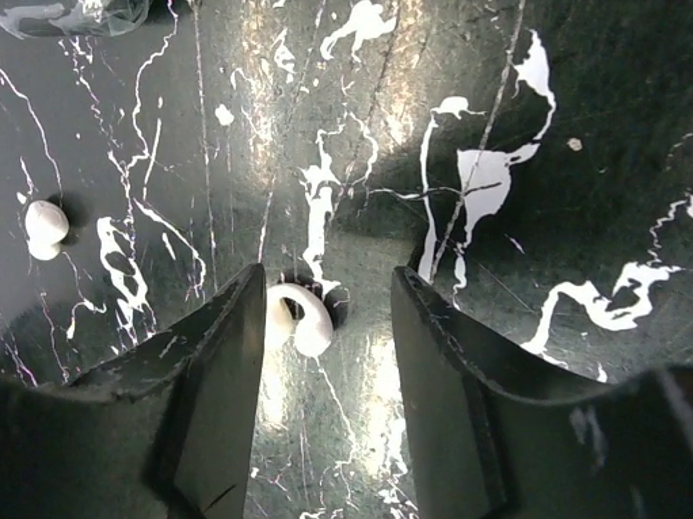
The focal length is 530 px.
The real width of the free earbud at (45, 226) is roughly 17 mm.
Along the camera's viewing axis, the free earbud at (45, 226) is 220 mm out.
